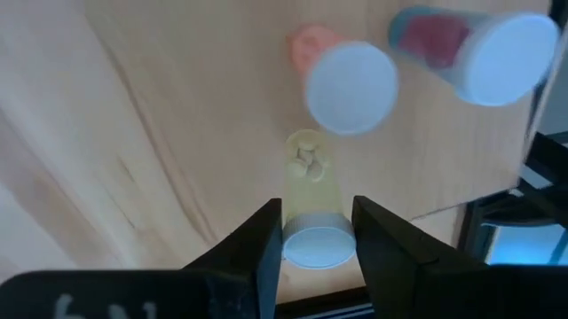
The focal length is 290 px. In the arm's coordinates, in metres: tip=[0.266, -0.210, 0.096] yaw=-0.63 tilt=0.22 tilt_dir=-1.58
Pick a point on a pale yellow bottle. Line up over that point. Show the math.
Pale yellow bottle: pixel (308, 181)
Going straight down, the gripper lands at: (314, 210)
Offset right in the image ~ -0.003 m
Offset up in the image ~ 0.013 m
Image right, in the arm's axes = (cos(yaw), sin(yaw)) = (cos(-0.63), sin(-0.63)) = (0.808, -0.589)
Image up, in the arm's axes = (-sin(yaw), cos(yaw)) = (0.589, 0.808)
Move = offset right * image right + offset up * image up = -0.003 * (0.808, -0.589) + 0.013 * (0.589, 0.808) = (0.005, 0.012) m
Target = tip + move = (0.266, -0.210) + (0.005, 0.012) = (0.271, -0.198) m
Distance to move = sqrt(0.005**2 + 0.012**2) = 0.013 m
Lined up to begin with (within 0.02 m)? 0.013 < 0.02, so yes
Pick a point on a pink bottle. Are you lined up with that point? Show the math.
Pink bottle: pixel (351, 84)
Going straight down, the gripper lands at: (314, 210)
Offset right in the image ~ 0.006 m
Offset up in the image ~ 0.049 m
Image right, in the arm's axes = (cos(yaw), sin(yaw)) = (cos(-0.63), sin(-0.63)) = (0.808, -0.589)
Image up, in the arm's axes = (-sin(yaw), cos(yaw)) = (0.589, 0.808)
Move = offset right * image right + offset up * image up = 0.006 * (0.808, -0.589) + 0.049 * (0.589, 0.808) = (0.034, 0.036) m
Target = tip + move = (0.266, -0.210) + (0.034, 0.036) = (0.300, -0.174) m
Distance to move = sqrt(0.034**2 + 0.036**2) = 0.050 m
Lined up (within 0.02 m)? 0.050 >= 0.02, so no
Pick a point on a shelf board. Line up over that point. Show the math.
Shelf board: pixel (178, 133)
Going straight down, the gripper lands at: (314, 210)
Offset right in the image ~ -0.072 m
Offset up in the image ~ -0.014 m (as if seen from straight overhead; perspective puts the point's pixel above the landing spot)
Image right, in the arm's axes = (cos(yaw), sin(yaw)) = (cos(-0.63), sin(-0.63)) = (0.808, -0.589)
Image up, in the arm's axes = (-sin(yaw), cos(yaw)) = (0.589, 0.808)
Move = offset right * image right + offset up * image up = -0.072 * (0.808, -0.589) + (-0.014) * (0.589, 0.808) = (-0.066, 0.031) m
Target = tip + move = (0.266, -0.210) + (-0.066, 0.031) = (0.200, -0.179) m
Distance to move = sqrt((-0.066)**2 + 0.031**2) = 0.073 m
Lined up to begin with (within 0.02 m)? 0.073 >= 0.02, so no
